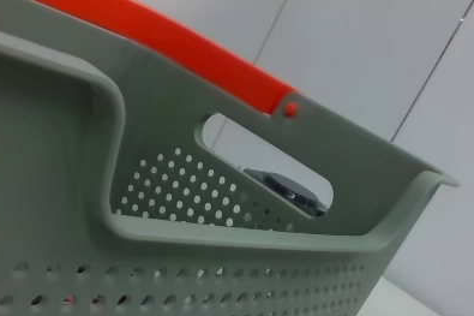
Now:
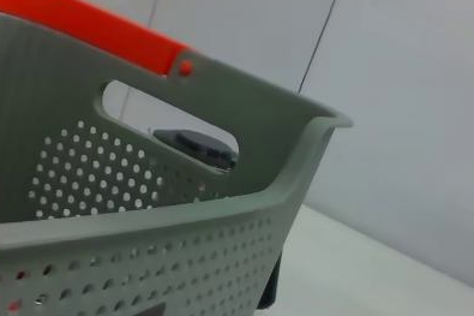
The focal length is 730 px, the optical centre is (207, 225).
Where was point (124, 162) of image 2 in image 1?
[214, 194]
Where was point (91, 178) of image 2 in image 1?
[179, 205]
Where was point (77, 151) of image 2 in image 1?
[170, 177]
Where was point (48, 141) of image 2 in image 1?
[143, 163]
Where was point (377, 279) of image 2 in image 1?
out of view
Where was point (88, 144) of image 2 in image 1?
[181, 171]
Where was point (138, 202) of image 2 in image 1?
hidden
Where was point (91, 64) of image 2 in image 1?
[198, 95]
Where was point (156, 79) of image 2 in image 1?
[259, 118]
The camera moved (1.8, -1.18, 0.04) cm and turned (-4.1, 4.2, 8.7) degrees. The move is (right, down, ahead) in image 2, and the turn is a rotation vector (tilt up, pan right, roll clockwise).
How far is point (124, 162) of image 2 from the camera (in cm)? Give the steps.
Match in image 1: (214, 194)
Lens distortion: small
Without the rotation = (214, 194) rotated by (4.1, -4.2, -8.7) degrees = (152, 145)
Disparity in x = 152 - 124 = 28 px
Pixels from centre = 152 - 207 = -55 px
Depth = (focal length * move right - pixels from centre * move ahead) / disparity = (730 * 1.8 - (-55) * 0.04) / 28 = (1314 - (-2.2)) / 28 = 1316.2 / 28 = 47.0 cm
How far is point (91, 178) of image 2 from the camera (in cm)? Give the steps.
Match in image 1: (179, 205)
Lens distortion: small
Without the rotation = (179, 205) rotated by (4.1, -4.2, -8.7) degrees = (118, 161)
Disparity in x = 118 - 91 = 27 px
Pixels from centre = 118 - 207 = -89 px
Depth = (focal length * move right - pixels from centre * move ahead) / disparity = (730 * 1.8 - (-89) * 0.04) / 27 = (1314 - (-3.56)) / 27 = 1317.56 / 27 = 48.8 cm
